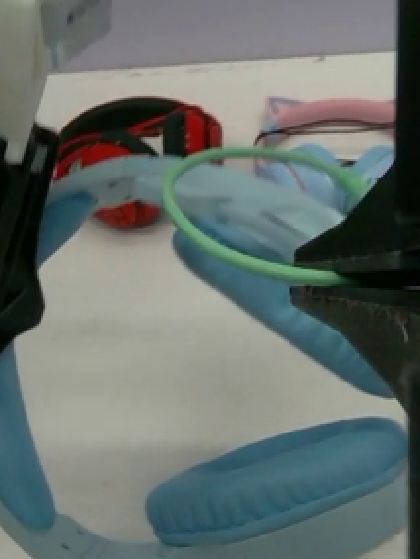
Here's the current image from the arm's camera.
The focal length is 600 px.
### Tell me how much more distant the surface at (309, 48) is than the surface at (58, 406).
Roughly 0.276 m

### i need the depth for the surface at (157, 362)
Roughly 0.482 m

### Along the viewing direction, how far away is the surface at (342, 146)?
Roughly 0.621 m

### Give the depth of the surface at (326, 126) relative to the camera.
Roughly 0.640 m

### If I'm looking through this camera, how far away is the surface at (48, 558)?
Roughly 0.240 m

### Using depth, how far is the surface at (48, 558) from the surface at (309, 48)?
Roughly 0.668 m

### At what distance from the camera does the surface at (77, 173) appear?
Roughly 0.262 m

